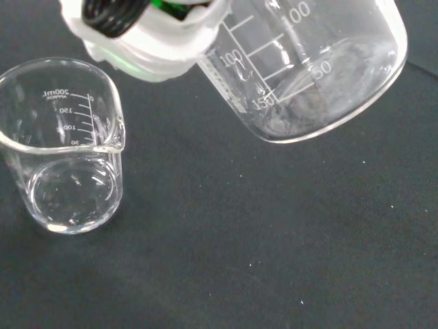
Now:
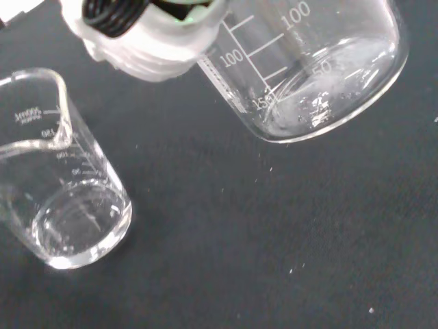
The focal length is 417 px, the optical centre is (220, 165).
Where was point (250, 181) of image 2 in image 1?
[224, 184]
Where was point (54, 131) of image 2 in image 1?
[72, 110]
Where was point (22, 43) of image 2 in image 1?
out of view
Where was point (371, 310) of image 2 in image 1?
[302, 302]
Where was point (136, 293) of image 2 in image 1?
[128, 264]
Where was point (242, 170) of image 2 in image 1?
[218, 171]
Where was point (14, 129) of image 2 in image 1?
[37, 103]
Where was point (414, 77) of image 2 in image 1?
[353, 121]
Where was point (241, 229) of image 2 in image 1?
[215, 224]
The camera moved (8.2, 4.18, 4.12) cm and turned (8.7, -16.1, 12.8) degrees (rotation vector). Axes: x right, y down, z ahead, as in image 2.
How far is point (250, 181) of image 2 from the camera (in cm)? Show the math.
Same point in image 1: (224, 184)
Lens distortion: small
With the camera's turn undone = (224, 184) rotated by (-8.7, 16.1, -12.8) degrees = (357, 235)
Disparity in x = 357 − 250 = 107 px
Pixels from centre = 357 − 220 = 137 px
Depth = (focal length × move right − pixels from centre × move ahead) ÷ disparity = (417 × 8.2 − 137 × 4.12) ÷ 107 = (3419.4 − 564.44) ÷ 107 = 2854.96 ÷ 107 = 26.7 cm
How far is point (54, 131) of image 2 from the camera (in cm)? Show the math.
Same point in image 1: (72, 110)
Lens distortion: small
With the camera's turn undone = (72, 110) rotated by (-8.7, 16.1, -12.8) degrees = (194, 194)
Disparity in x = 194 − 54 = 140 px
Pixels from centre = 194 − 220 = -26 px
Depth = (focal length × move right − pixels from centre × move ahead) ÷ disparity = (417 × 8.2 − (-26) × 4.12) ÷ 140 = (3419.4 − (-107.12)) ÷ 140 = 3526.52 ÷ 140 = 25.2 cm
